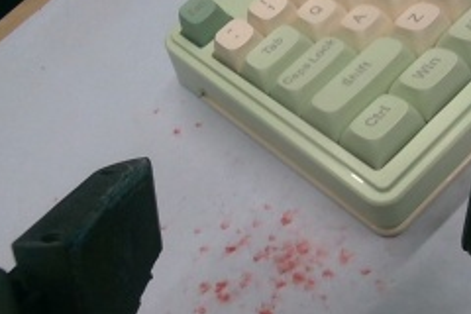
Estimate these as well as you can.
Any idea how wide the Ctrl key seen at (387, 124) is (centimetres)?
Answer: 2.2
Guess how far the Ctrl key seen at (387, 124) is from the lens. Report lengths in centimetres.
Answer: 13.1
